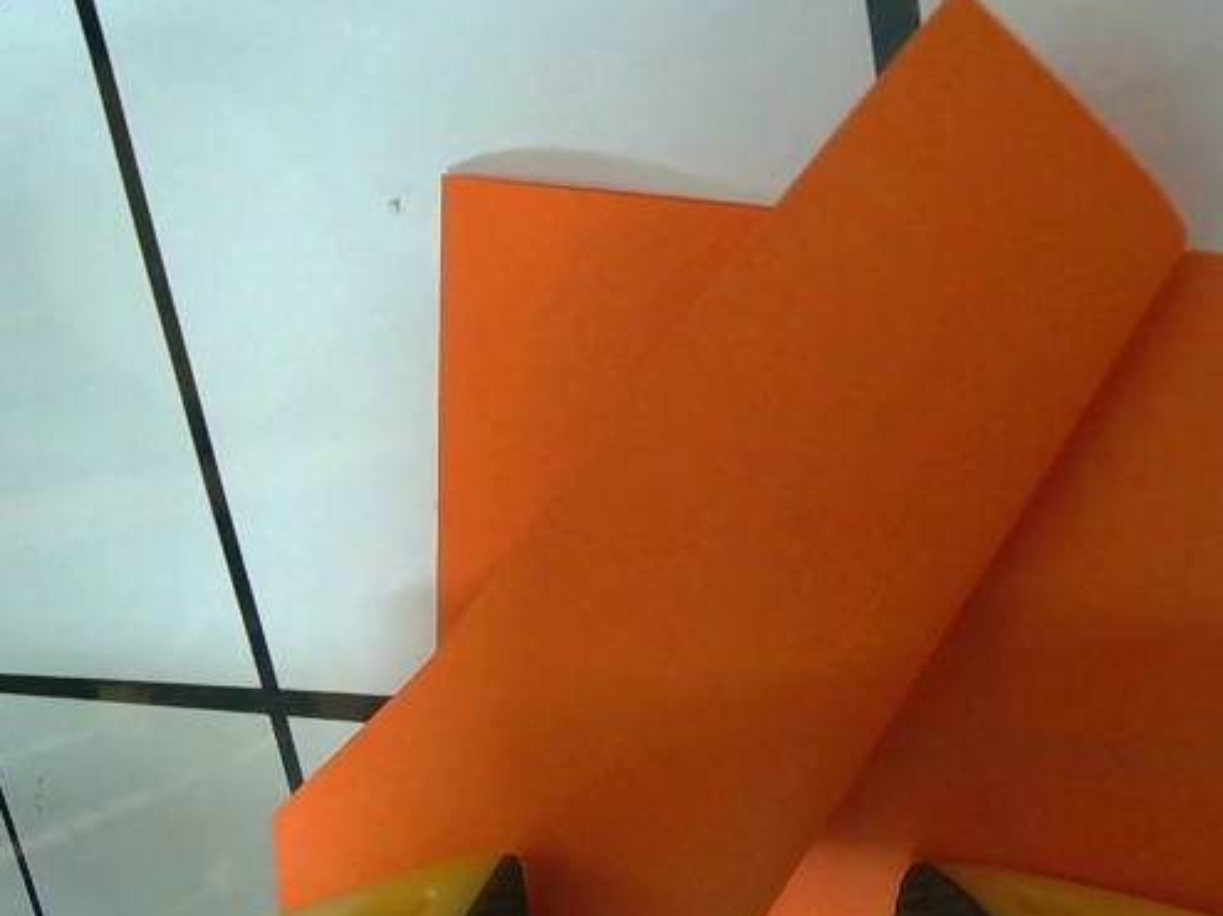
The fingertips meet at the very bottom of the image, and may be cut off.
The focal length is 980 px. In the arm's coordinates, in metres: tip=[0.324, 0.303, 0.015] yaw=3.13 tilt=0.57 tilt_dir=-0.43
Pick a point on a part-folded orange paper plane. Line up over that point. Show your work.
Part-folded orange paper plane: pixel (909, 511)
Going straight down, the gripper lands at: (728, 901)
Gap right in the image: about 0.019 m
Gap up in the image: about 0.041 m
Image right, in the arm's axes = (cos(yaw), sin(yaw)) = (cos(3.13), sin(3.13)) = (-1.000, 0.012)
Image up, in the arm's axes = (-sin(yaw), cos(yaw)) = (-0.012, -1.000)
Move = gap right * image right + gap up * image up = 0.019 * (-1.000, 0.012) + 0.041 * (-0.012, -1.000) = (-0.019, -0.041) m
Target = tip + move = (0.324, 0.303) + (-0.019, -0.041) = (0.305, 0.262) m
Length of the move = sqrt((-0.019)^2 + (-0.041)^2) = 0.045 m
Lined up before the move (within 0.02 m)? 0.045 >= 0.02, so no
